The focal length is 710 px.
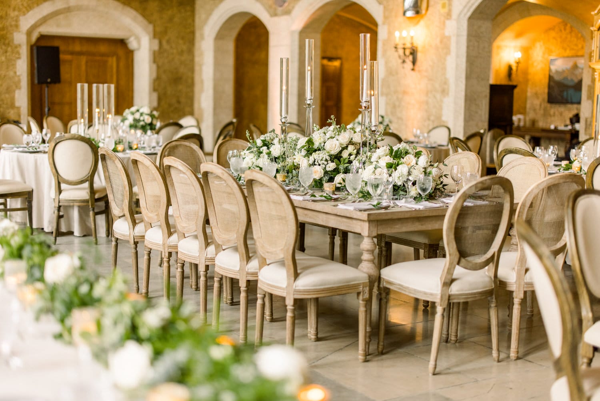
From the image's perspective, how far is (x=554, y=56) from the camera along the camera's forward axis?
14328 millimetres

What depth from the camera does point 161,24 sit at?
13430 mm

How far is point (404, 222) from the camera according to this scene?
3.53 meters

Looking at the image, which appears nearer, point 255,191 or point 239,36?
point 255,191

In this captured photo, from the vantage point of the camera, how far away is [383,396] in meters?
3.08

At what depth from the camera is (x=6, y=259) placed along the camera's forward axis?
6.65 ft

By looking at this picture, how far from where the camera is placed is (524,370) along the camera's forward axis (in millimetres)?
3445

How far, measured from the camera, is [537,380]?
10.9ft

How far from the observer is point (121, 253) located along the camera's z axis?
5.97m

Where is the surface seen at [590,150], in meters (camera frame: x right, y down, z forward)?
(2.75, -0.48, 6.73)

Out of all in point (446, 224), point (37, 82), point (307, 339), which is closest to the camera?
point (446, 224)

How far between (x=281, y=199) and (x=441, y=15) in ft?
22.0

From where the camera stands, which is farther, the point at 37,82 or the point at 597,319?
the point at 37,82

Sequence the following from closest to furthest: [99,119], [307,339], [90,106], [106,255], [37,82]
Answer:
[307,339]
[106,255]
[99,119]
[37,82]
[90,106]

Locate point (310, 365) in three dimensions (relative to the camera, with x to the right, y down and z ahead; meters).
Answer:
(0.05, 0.80, 3.45)

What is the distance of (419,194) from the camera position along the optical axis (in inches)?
154

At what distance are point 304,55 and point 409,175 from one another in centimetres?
813

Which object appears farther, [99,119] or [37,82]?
[37,82]

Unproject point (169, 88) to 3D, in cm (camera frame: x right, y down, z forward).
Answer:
(-252, -216, 1376)

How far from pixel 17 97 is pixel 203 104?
3409mm

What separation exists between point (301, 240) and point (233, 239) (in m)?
1.86

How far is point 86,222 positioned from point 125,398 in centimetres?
576

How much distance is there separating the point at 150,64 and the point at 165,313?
1244 cm
